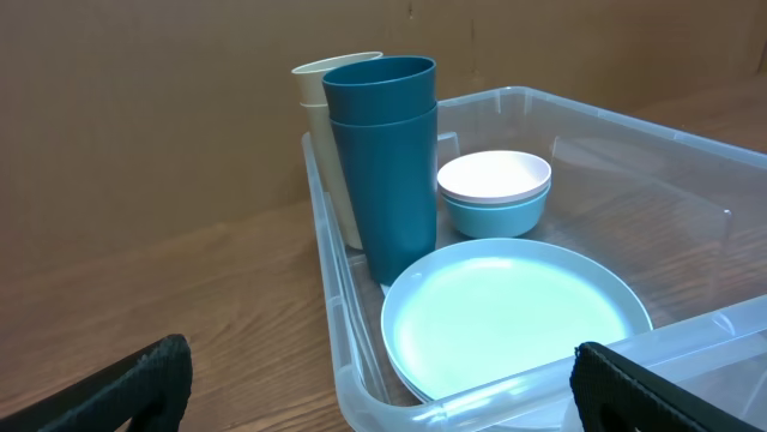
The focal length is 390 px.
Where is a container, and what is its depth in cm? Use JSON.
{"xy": [656, 203], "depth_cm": 31.7}
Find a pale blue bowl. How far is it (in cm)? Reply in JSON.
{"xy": [481, 221], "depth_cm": 39.2}
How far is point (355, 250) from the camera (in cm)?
45.0
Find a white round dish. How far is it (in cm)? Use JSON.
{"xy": [499, 175], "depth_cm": 41.4}
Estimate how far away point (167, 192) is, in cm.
55.4
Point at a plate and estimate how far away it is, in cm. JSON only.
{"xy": [496, 304], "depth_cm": 32.4}
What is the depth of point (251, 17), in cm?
49.8
